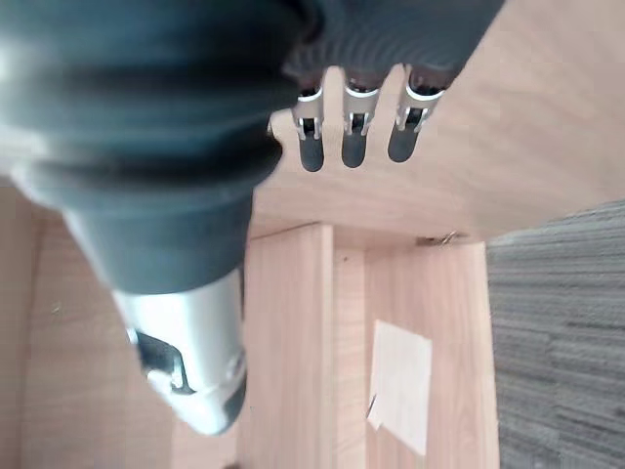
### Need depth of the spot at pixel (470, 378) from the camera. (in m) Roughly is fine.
0.51 metres

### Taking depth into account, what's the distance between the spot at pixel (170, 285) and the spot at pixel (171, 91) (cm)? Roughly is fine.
4 centimetres

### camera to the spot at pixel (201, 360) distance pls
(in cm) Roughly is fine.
8 centimetres

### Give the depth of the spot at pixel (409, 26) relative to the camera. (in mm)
68 millimetres

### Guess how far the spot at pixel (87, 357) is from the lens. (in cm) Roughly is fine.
45 centimetres

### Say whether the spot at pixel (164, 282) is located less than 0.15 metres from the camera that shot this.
Yes

